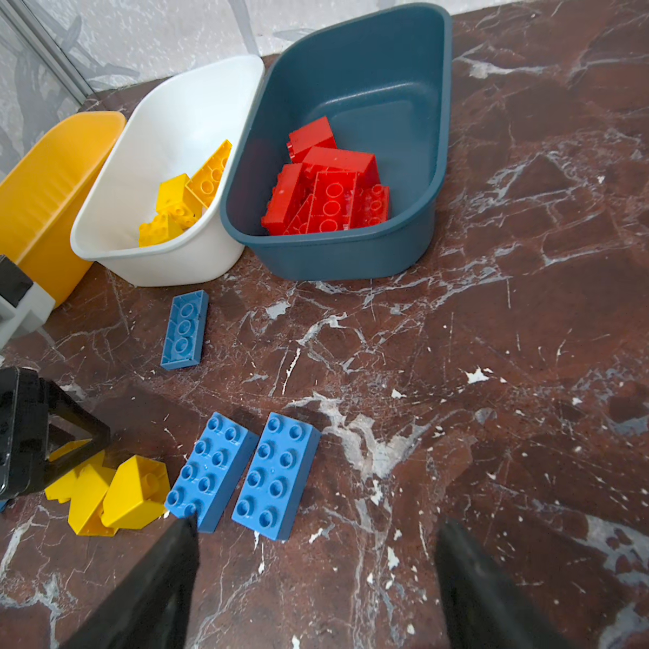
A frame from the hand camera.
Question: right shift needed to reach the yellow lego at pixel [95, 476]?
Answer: No.

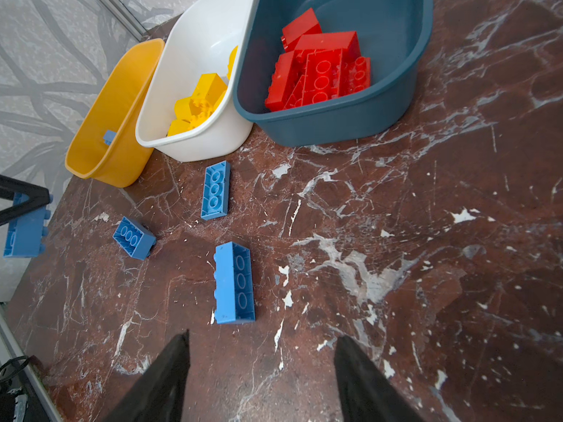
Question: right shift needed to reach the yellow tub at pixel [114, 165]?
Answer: No.

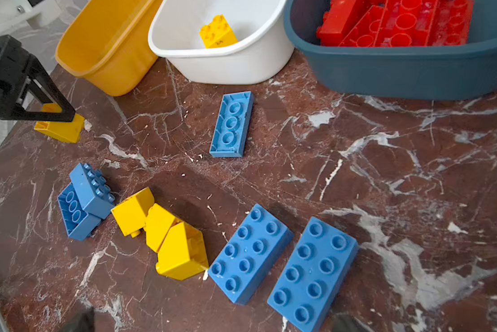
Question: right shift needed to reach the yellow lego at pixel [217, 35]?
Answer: Yes.

